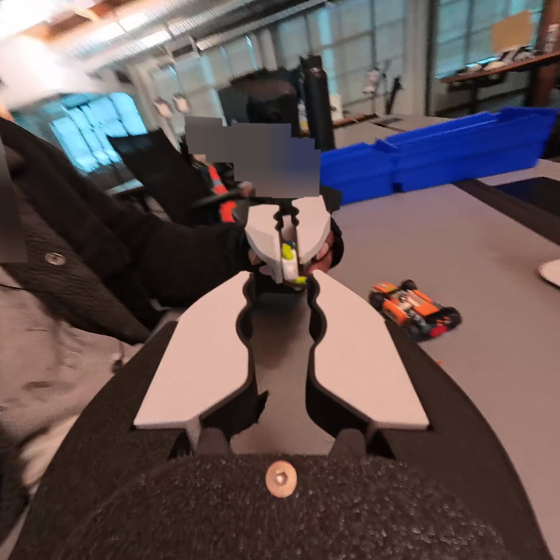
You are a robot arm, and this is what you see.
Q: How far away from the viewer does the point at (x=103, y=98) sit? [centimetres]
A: 518.1 centimetres
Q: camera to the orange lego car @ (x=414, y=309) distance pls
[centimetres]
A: 26.9 centimetres
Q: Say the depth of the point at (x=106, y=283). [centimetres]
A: 36.3 centimetres
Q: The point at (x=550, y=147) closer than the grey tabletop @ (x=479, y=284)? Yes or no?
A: no
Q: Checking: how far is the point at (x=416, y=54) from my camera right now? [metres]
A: 4.873 metres
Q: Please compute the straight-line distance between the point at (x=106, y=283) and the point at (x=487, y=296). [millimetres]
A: 472 millimetres
